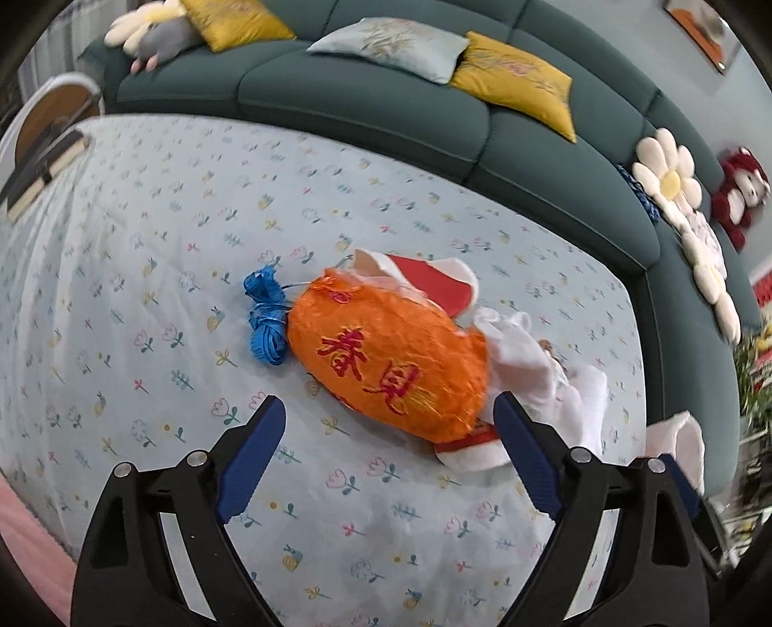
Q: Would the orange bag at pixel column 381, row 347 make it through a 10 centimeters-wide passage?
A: yes
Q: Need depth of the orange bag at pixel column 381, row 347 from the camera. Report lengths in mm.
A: 166 millimeters
